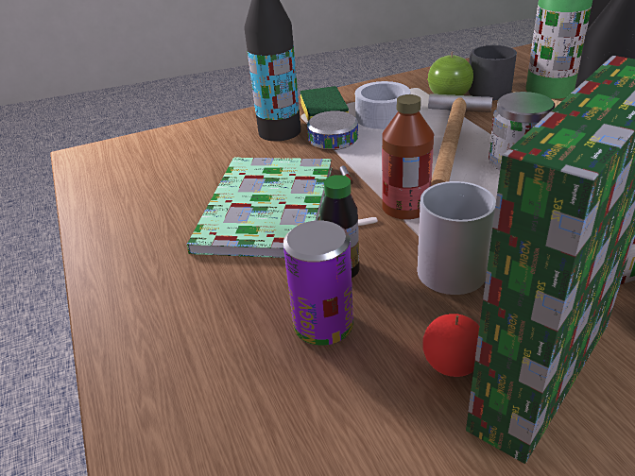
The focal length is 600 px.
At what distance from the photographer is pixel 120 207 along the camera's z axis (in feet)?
2.910

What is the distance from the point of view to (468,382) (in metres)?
0.582

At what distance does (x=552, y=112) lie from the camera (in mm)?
414

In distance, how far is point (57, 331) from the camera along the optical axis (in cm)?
199.7

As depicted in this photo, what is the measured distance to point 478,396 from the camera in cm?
50.2

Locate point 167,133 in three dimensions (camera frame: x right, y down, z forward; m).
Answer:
(-0.272, -0.189, 1.081)

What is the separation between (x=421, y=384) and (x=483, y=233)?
176 mm

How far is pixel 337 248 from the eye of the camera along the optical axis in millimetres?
569

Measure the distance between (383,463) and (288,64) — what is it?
2.163 ft

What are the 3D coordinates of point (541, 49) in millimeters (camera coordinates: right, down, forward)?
(399, -336, 1060)

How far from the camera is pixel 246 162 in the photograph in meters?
0.939

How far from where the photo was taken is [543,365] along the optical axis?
438 mm

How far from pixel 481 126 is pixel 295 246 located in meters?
0.578

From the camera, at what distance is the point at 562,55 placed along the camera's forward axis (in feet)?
3.435

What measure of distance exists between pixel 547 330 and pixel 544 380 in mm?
49

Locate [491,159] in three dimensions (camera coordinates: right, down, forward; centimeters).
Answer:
(26.2, -11.9, 89.7)
